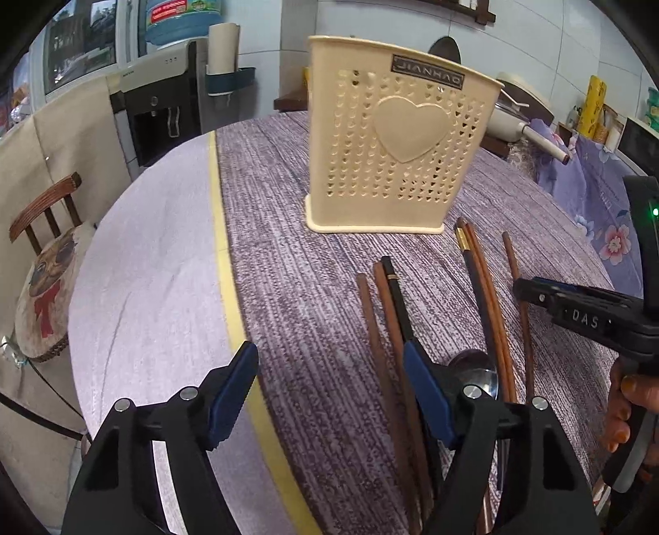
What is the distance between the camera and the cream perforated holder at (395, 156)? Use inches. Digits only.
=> 6.3
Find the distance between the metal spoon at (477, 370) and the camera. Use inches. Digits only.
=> 4.5
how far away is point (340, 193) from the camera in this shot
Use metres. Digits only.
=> 0.188
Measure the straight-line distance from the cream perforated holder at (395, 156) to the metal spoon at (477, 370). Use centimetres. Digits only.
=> 14.9
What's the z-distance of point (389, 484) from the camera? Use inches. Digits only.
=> 3.7
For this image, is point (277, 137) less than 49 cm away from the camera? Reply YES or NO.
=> YES
